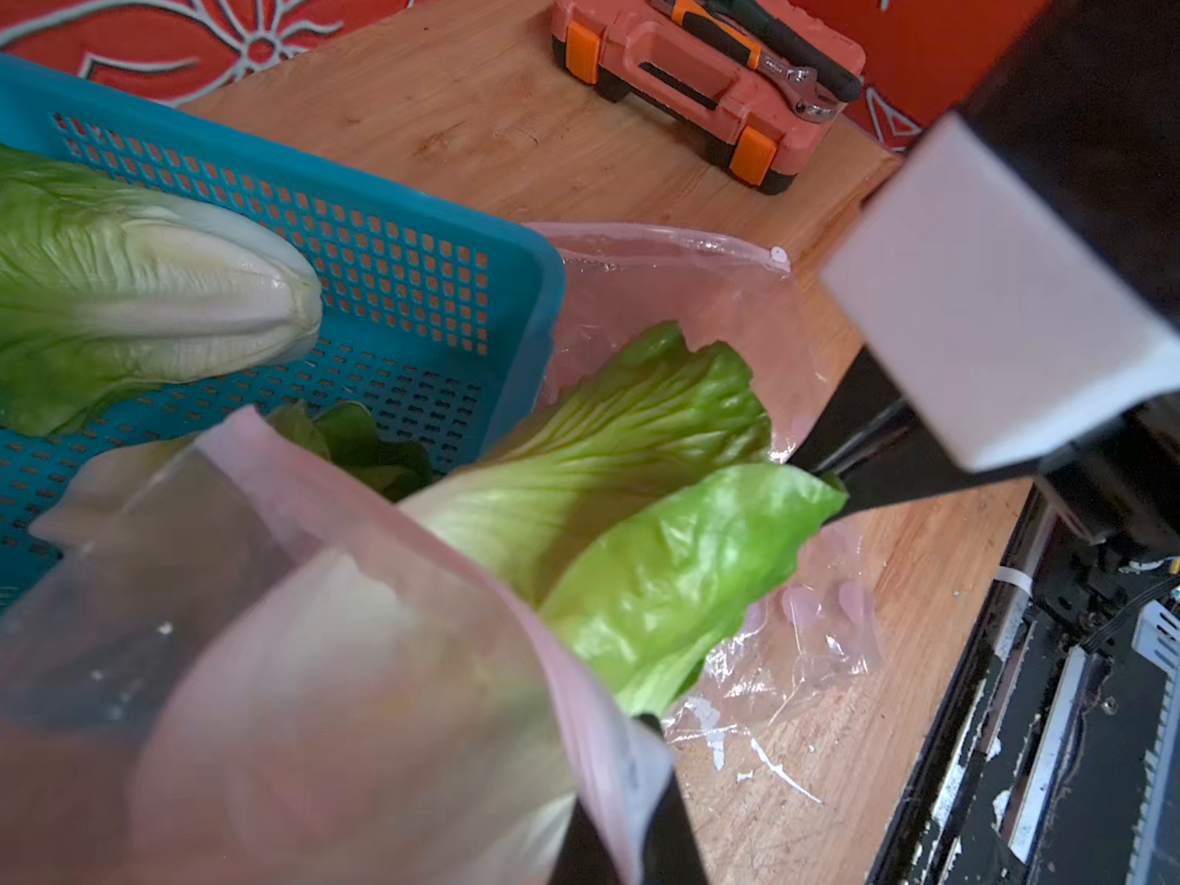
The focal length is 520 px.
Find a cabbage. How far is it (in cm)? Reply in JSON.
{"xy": [68, 289], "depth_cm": 26.0}
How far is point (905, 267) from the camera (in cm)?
7.4
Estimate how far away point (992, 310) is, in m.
0.07
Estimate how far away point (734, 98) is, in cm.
46.0
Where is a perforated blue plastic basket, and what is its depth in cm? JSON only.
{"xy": [441, 282], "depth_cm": 32.1}
